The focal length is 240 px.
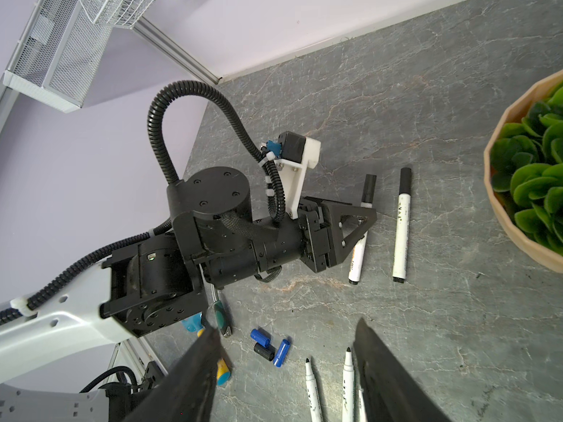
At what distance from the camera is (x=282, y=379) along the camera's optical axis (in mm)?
367

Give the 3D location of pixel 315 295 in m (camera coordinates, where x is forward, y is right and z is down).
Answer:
(0.363, 0.052, 0.117)

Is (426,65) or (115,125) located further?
(115,125)

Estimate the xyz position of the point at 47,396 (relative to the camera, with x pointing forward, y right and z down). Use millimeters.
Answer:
(328, -300, 223)

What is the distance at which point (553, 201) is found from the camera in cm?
14.0

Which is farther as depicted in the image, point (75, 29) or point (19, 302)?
point (75, 29)

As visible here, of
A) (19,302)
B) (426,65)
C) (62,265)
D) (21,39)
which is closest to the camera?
(19,302)

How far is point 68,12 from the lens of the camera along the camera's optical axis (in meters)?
0.499

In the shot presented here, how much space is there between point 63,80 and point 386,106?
572mm

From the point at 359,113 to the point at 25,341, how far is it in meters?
0.453

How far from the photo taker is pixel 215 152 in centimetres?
65.7

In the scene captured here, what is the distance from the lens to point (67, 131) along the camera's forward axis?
0.583 meters

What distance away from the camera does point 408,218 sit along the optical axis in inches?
11.65

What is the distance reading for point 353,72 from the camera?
0.419m

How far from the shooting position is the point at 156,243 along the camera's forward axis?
217 mm

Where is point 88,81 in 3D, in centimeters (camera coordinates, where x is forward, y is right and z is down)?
(47.6, -37.7, -23.8)

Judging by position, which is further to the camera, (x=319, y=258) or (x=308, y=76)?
(x=308, y=76)

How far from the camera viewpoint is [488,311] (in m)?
0.238

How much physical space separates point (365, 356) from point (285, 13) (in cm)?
58.5

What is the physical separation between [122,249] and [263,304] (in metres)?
0.261

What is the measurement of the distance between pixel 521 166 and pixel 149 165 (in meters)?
0.784

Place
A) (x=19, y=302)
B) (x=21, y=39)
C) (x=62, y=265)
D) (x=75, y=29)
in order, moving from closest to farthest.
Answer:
(x=19, y=302) → (x=75, y=29) → (x=21, y=39) → (x=62, y=265)

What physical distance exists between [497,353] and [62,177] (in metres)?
0.834
